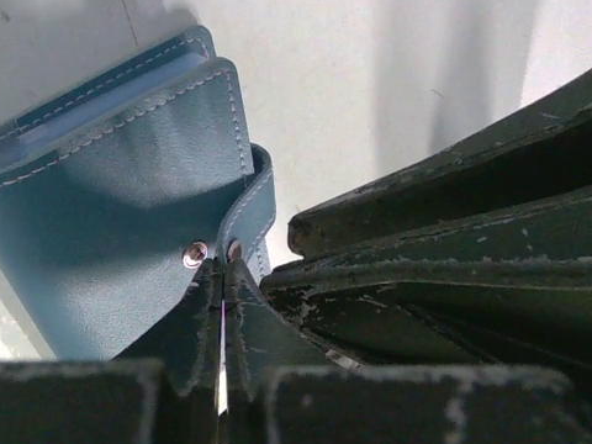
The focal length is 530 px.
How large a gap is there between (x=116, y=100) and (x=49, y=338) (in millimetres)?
64

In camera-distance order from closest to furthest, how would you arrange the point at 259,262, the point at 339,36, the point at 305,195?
the point at 259,262, the point at 339,36, the point at 305,195

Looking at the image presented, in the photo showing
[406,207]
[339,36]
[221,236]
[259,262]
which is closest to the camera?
[406,207]

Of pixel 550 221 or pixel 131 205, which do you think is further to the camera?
pixel 131 205

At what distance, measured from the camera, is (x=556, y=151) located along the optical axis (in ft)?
0.320

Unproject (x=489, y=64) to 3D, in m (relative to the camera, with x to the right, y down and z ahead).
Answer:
(0.100, -0.083, 0.289)

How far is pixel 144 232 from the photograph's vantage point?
13.4cm

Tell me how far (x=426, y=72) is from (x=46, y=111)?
177mm

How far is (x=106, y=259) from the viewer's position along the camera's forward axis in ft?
0.426

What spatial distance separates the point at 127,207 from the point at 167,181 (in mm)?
12

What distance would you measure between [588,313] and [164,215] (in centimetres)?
9.4

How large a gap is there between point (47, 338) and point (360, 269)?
3.38 inches

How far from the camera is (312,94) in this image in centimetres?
19.3

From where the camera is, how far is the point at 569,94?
103 millimetres

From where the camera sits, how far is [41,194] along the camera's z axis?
112 mm

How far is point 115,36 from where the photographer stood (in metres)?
0.127

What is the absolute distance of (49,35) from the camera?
0.115 meters

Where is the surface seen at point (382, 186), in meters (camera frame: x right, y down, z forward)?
(0.018, -0.008, 0.118)

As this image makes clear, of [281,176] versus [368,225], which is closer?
[368,225]

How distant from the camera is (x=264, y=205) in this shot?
15.6 cm

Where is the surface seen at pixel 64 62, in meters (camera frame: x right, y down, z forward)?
(-0.056, -0.038, 0.120)

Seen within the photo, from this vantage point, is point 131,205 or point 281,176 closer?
point 131,205

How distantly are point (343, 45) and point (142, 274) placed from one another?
0.113 metres
